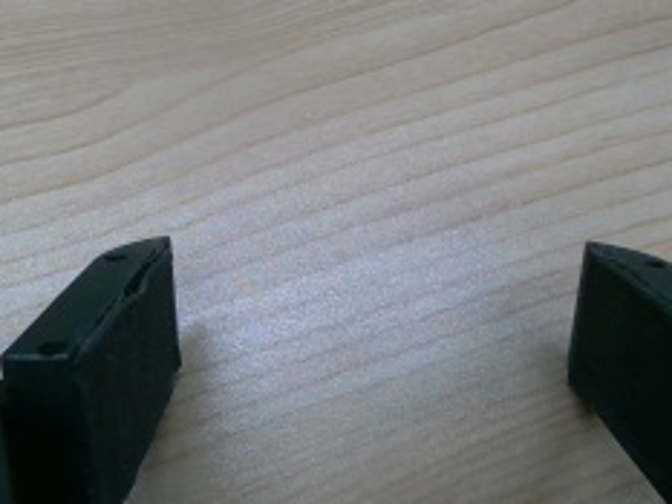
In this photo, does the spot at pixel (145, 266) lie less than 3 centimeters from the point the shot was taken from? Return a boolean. false
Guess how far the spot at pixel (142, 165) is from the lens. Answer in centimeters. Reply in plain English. Seen from the camera, the spot at pixel (142, 165) lies at a depth of 12.6 centimeters.
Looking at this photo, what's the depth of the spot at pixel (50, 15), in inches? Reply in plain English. The camera is separated from the spot at pixel (50, 15) by 5.7 inches.
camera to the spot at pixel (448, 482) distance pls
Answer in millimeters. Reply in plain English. The spot at pixel (448, 482) lies at roughly 98 millimeters from the camera.
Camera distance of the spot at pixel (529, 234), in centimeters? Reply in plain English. The distance from the camera to the spot at pixel (529, 234) is 12.1 centimeters.
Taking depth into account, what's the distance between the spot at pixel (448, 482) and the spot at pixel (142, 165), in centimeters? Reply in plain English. The estimated distance from the spot at pixel (142, 165) to the spot at pixel (448, 482) is 8.3 centimeters.
